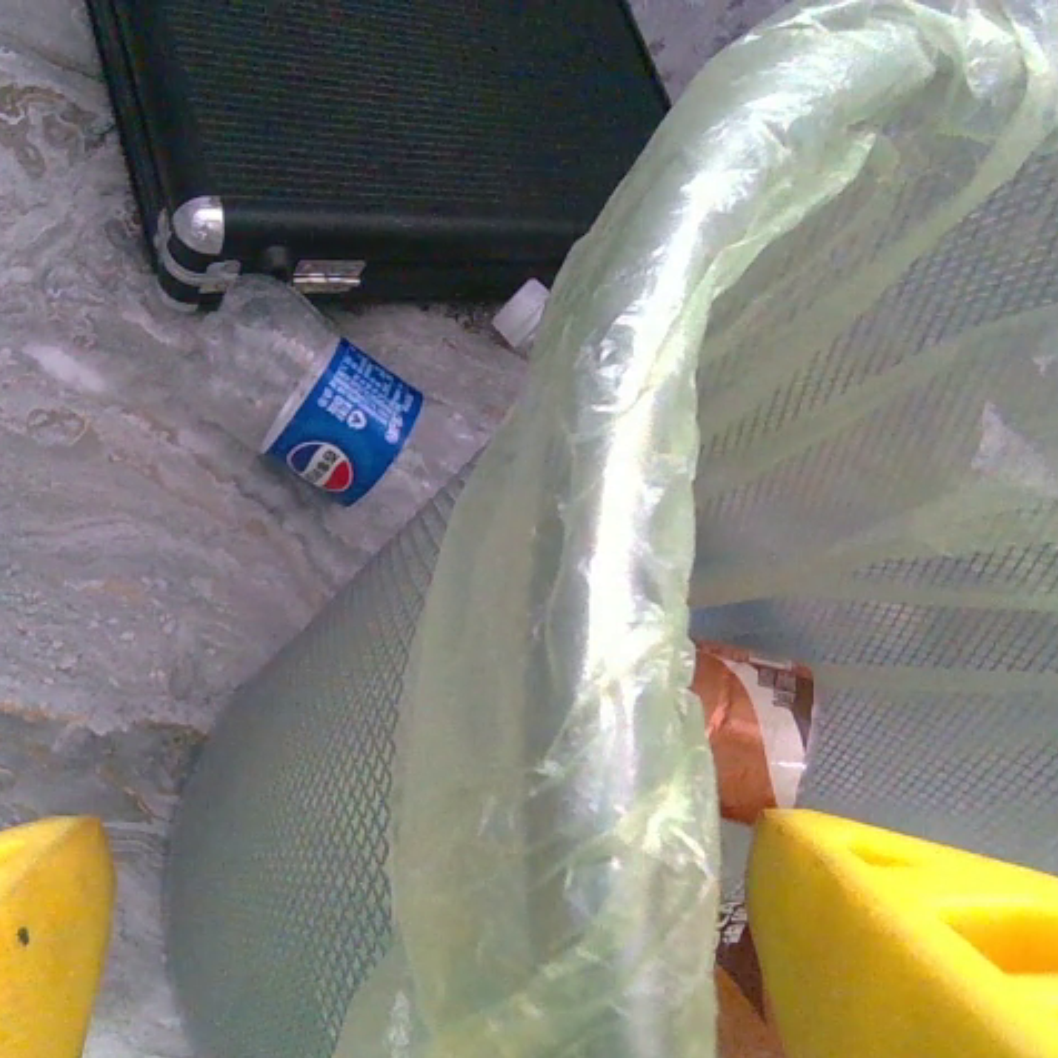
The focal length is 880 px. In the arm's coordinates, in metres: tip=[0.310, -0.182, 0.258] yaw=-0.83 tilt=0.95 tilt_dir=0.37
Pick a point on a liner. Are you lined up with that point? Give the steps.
Liner: pixel (581, 623)
Where the gripper would land, going straight down: (425, 862)
Error right in the image ≈ -0.006 m, ignoring height (the point only appears right of the landing spot because of the viewpoint)
Error up in the image ≈ 0.015 m
Image right, in the arm's axes = (cos(yaw), sin(yaw)) = (cos(-0.83), sin(-0.83)) = (0.675, -0.738)
Image up, in the arm's axes = (-sin(yaw), cos(yaw)) = (0.738, 0.675)
Move = error right × image right + error up × image up = -0.006 × (0.675, -0.738) + 0.015 × (0.738, 0.675) = (0.007, 0.015) m
Goal = tip + move = (0.310, -0.182) + (0.007, 0.015) = (0.317, -0.167) m
Length of the move = √(0.007² + 0.015²) = 0.017 m
Lined up (within 0.02 m)? 0.017 < 0.02, so yes
